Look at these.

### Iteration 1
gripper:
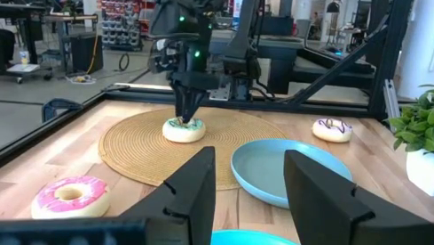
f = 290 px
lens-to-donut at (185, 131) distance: 0.544 m.
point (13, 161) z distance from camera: 0.466 m.
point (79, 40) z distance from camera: 3.630 m.
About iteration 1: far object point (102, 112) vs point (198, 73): Point (102, 112).

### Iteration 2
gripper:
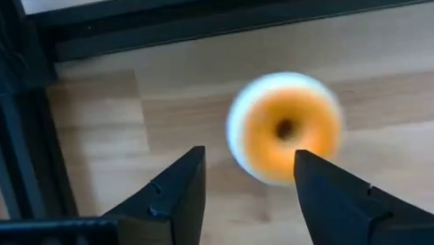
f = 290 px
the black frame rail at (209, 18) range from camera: 0.154 m.
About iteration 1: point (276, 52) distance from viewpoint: 1.818 m.
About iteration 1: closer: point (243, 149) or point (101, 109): Point (243, 149).

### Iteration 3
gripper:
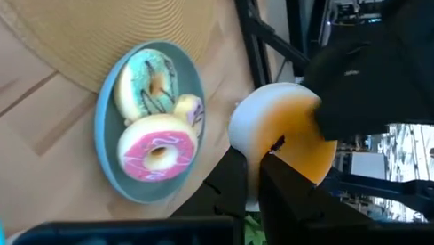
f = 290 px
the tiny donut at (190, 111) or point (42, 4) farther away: The tiny donut at (190, 111).
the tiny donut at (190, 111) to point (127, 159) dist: 0.102 m.
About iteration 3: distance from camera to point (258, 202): 0.094 m.
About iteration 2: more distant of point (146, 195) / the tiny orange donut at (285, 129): The tiny orange donut at (285, 129).
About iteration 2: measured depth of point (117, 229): 0.036 m.
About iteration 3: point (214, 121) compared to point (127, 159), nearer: Point (127, 159).
